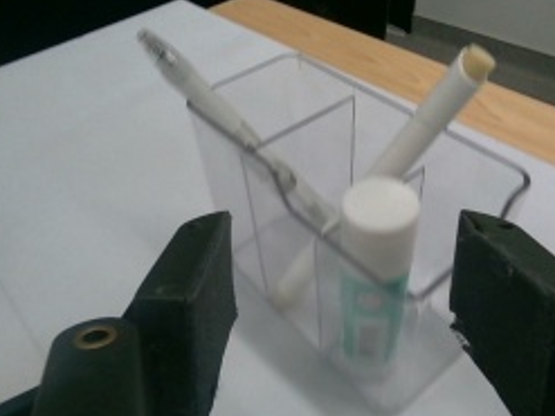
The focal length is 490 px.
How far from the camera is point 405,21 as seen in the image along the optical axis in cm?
182.8

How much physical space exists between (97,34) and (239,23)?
5.86 inches

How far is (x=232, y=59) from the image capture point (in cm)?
45.0

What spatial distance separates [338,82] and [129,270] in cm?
15.5

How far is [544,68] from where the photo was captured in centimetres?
151.8

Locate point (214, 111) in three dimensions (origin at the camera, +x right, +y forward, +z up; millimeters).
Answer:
(-26, 207, 40)

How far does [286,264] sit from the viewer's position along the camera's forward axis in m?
0.204

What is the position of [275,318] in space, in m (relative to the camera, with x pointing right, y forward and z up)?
(-0.001, 0.242, -0.055)

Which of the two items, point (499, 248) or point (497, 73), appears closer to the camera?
point (499, 248)

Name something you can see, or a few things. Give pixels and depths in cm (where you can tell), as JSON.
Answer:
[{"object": "white stick-like marker", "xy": [428, 115], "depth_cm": 17.8}, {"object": "clear plastic organizer", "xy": [477, 174]}, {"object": "white pen", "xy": [212, 106], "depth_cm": 20.5}, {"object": "green label", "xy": [374, 315], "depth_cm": 16.5}]

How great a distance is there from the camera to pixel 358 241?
15.6 cm

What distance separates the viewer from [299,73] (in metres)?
0.228

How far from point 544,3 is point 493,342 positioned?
5.553ft

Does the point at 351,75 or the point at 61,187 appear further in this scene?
the point at 351,75

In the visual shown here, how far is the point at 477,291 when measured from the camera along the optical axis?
0.089 metres

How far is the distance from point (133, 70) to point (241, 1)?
212 mm

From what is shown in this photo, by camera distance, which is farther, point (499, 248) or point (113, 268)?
point (113, 268)

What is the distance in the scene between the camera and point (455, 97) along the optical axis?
169 mm
